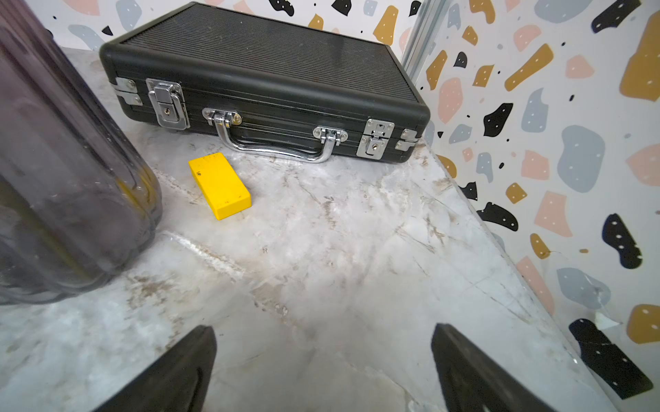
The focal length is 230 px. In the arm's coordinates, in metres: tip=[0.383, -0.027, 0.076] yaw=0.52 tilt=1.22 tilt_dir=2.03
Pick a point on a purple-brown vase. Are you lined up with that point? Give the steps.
Purple-brown vase: pixel (53, 160)
Where the gripper would land if it went straight down: (308, 368)
Gap right in the image ≈ -0.117 m
Gap up in the image ≈ 0.046 m
Image right, in the arm's axes = (cos(yaw), sin(yaw)) = (cos(0.52), sin(0.52)) = (0.868, 0.497)
Image up, in the arm's axes = (-sin(yaw), cos(yaw)) = (-0.497, 0.868)
Move = gap right · image right + gap up · image up = -0.117 · (0.868, 0.497) + 0.046 · (-0.497, 0.868) = (-0.124, -0.018) m
Goal = tip + move = (0.383, -0.027) + (-0.124, -0.018) = (0.259, -0.045) m
Distance to move = √((-0.124)² + (-0.018)²) = 0.125 m
Lined up (within 0.02 m)? 0.125 ≥ 0.02, so no
